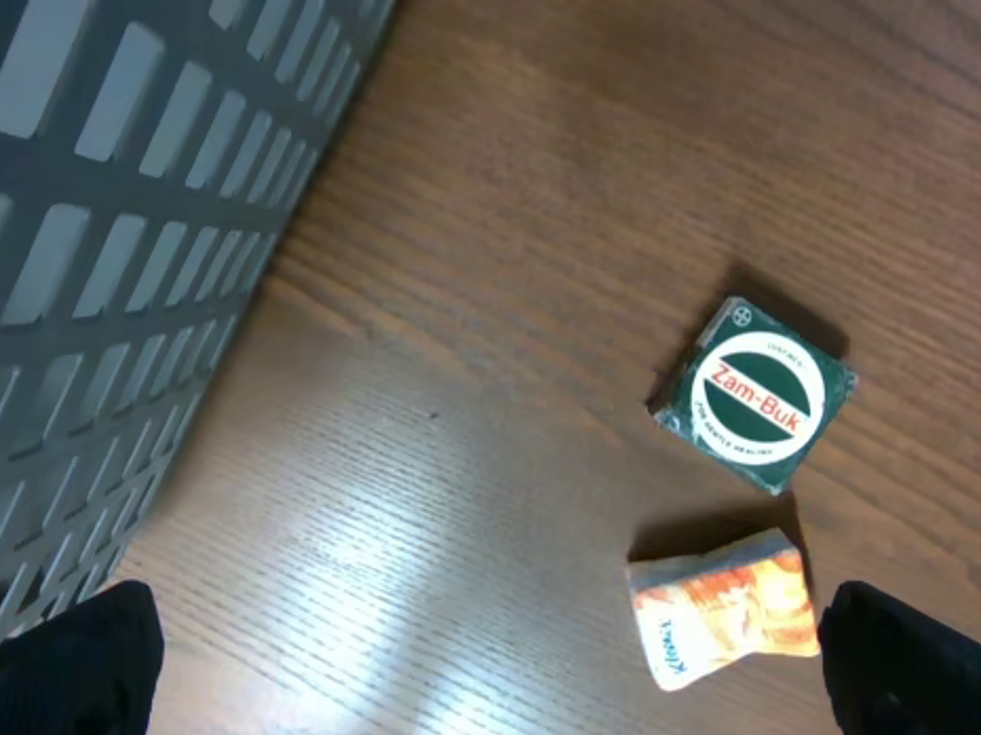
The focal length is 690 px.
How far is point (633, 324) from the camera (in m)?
0.313
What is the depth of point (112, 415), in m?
0.218
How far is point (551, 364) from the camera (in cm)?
31.7
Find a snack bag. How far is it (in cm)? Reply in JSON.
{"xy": [720, 600], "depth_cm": 28.8}
